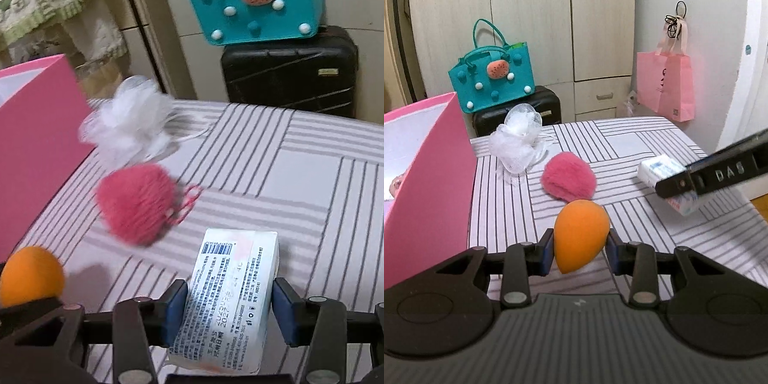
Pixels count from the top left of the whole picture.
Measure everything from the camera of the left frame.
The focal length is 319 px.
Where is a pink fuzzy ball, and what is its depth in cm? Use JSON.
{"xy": [135, 205], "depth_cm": 21.5}
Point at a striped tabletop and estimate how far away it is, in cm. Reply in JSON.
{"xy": [361, 183], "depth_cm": 23.0}
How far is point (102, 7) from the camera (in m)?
0.962
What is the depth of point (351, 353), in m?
0.155
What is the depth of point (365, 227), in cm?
20.6
